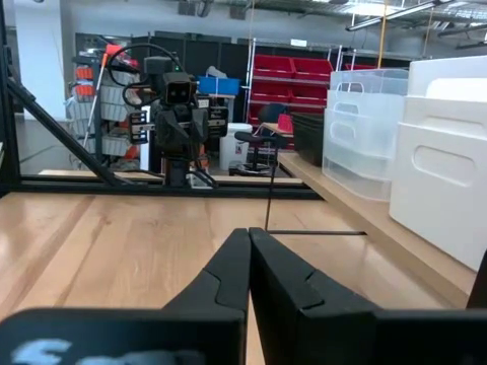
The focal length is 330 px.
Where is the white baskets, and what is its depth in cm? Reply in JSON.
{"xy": [467, 173], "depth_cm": 20.1}
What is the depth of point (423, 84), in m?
0.240
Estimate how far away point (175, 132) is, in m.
0.553
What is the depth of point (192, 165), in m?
0.762
